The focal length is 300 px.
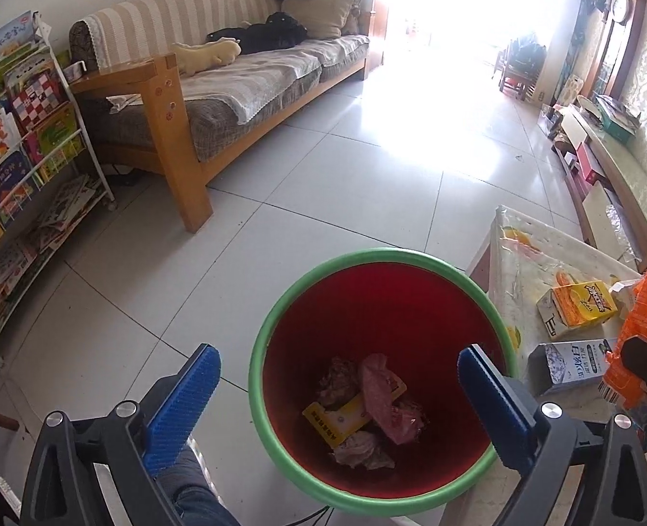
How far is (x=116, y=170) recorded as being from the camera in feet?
3.529

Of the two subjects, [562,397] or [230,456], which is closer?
[562,397]

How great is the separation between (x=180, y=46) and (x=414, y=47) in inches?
141.68

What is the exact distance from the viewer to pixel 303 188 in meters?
1.106

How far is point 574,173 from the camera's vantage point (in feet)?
3.863

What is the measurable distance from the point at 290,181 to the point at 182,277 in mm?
555

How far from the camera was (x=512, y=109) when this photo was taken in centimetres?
200.2

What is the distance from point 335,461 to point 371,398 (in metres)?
0.104

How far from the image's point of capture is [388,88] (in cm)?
190.6

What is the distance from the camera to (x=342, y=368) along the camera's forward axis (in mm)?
419

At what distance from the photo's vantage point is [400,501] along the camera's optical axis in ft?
0.497

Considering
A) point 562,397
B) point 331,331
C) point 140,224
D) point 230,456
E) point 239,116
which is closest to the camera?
point 562,397

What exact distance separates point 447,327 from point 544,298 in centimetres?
13.3

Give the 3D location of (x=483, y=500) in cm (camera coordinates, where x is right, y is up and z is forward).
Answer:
(13.9, -21.3, 17.0)

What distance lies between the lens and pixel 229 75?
0.935 meters

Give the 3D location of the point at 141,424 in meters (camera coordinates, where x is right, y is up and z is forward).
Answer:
(-0.052, -0.045, 0.063)

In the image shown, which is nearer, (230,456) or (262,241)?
(230,456)

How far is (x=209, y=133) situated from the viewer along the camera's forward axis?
0.782 meters

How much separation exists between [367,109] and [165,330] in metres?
1.583

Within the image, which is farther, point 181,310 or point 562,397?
point 181,310

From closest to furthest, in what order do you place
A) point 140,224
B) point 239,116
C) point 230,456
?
point 230,456 < point 239,116 < point 140,224

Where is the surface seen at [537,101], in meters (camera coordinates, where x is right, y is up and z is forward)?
(2.260, 1.758, 2.194)

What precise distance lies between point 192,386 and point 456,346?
29.9 cm
